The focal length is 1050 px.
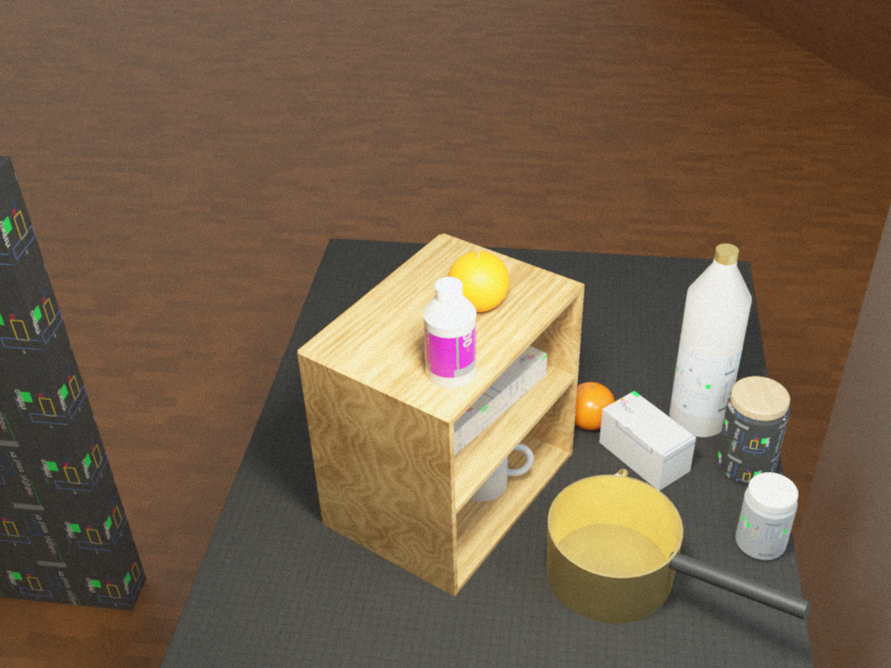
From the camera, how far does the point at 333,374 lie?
4.101ft

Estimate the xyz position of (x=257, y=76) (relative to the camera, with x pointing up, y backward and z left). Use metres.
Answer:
(1.184, -4.803, 0.864)

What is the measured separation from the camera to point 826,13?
4.686 metres

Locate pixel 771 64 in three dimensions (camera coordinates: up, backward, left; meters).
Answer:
(1.224, -4.758, -1.480)

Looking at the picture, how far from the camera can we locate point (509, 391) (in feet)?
4.563

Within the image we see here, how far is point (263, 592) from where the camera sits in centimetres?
137.7

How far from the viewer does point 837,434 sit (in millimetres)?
2097

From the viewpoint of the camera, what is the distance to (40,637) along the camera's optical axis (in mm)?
2453

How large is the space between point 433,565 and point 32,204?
3144 mm

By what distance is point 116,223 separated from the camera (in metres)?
3.854

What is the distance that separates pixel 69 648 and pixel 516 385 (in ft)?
5.113

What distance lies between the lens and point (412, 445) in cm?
123.5

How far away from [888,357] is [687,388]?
477 mm

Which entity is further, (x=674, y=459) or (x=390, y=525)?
(x=674, y=459)

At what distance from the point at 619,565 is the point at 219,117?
354.6 centimetres

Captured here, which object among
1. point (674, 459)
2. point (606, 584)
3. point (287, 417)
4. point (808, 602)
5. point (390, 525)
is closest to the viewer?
point (808, 602)

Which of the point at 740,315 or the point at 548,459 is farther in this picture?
the point at 548,459
